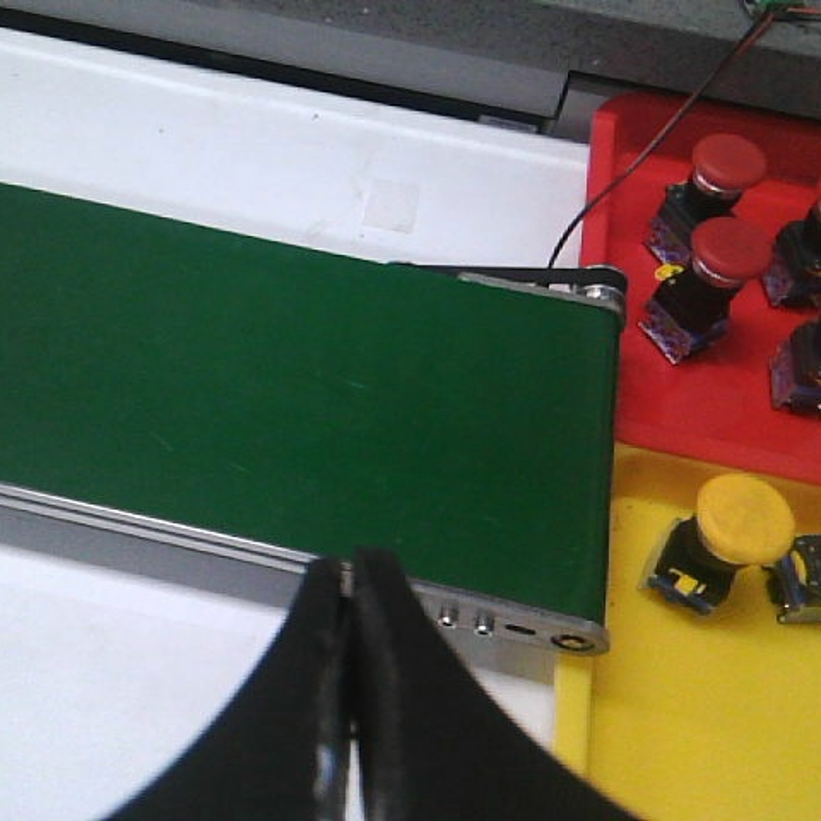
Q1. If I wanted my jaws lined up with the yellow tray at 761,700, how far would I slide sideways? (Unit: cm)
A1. right: 17.5 centimeters

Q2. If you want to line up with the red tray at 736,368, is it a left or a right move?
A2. right

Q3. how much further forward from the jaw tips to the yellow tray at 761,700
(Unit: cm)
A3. 20.0 centimeters

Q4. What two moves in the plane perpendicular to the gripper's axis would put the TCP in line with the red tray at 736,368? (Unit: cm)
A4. right: 20.6 centimeters and down: 7.9 centimeters

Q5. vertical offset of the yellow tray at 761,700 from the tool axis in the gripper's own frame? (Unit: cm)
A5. down: 18.2 centimeters

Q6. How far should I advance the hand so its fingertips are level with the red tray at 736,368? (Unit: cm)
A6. 33.7 centimeters

